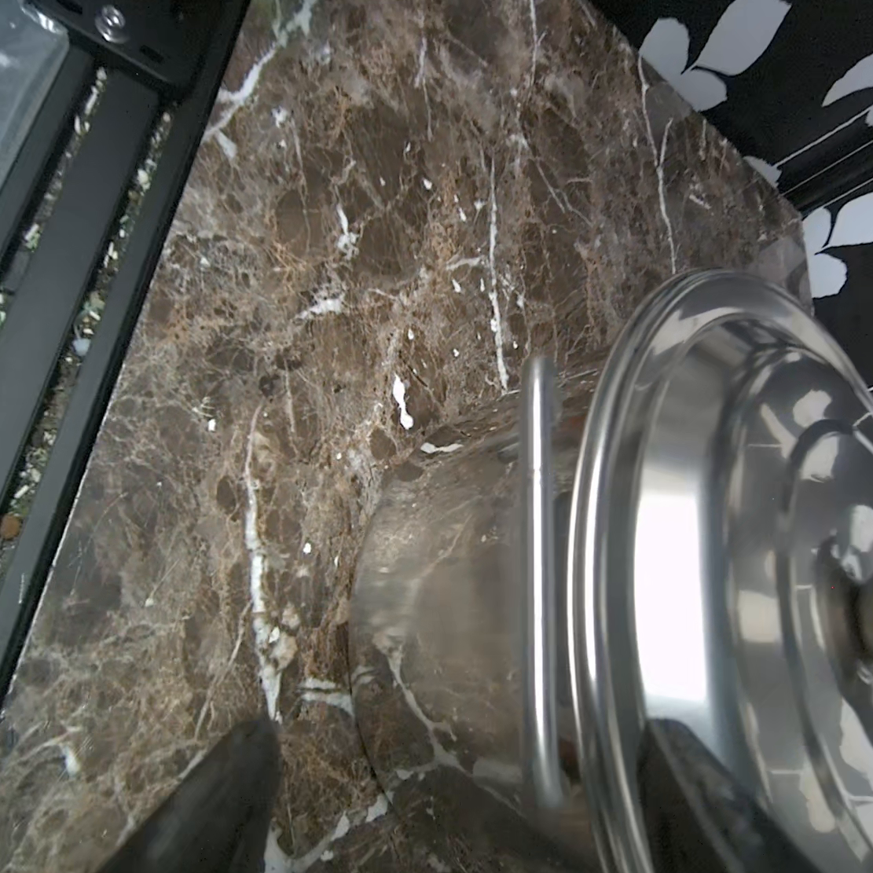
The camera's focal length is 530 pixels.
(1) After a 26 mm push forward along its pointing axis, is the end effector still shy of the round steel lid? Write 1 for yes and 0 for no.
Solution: 1
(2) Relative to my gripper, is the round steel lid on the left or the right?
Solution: Right
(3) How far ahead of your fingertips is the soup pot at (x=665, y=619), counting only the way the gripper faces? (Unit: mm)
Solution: 37 mm
